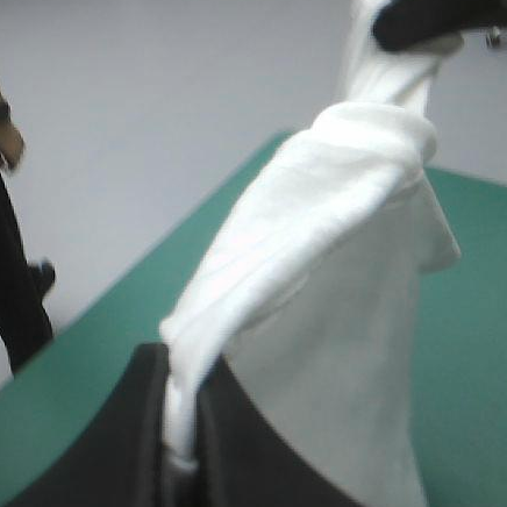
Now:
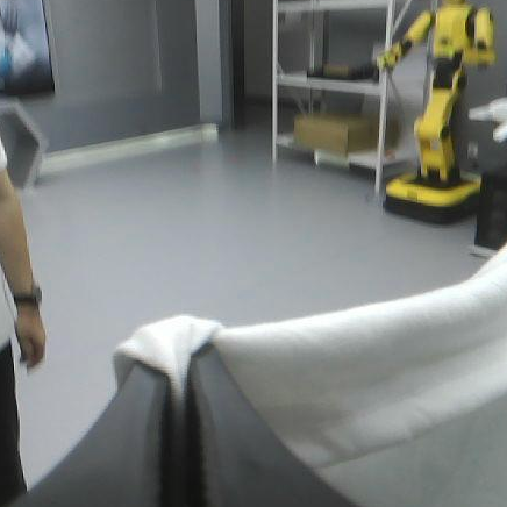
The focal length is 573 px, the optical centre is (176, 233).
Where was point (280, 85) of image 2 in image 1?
out of view
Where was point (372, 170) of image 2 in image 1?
out of view
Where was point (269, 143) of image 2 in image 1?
out of view
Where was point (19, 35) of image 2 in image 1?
out of view
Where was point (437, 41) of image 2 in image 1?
out of view
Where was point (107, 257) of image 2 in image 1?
[34, 103]
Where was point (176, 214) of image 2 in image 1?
[92, 36]
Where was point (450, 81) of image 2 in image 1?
out of view
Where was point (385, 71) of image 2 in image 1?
out of view
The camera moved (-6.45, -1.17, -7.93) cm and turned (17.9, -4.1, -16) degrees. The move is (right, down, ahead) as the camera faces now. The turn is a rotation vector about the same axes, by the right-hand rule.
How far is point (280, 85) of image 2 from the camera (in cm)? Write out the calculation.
Same point in image 1: out of view, so can't triangulate
Depth ~ 494.5 cm
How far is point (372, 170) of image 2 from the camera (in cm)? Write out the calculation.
Same point in image 1: out of view, so can't triangulate
Depth ~ 507.7 cm
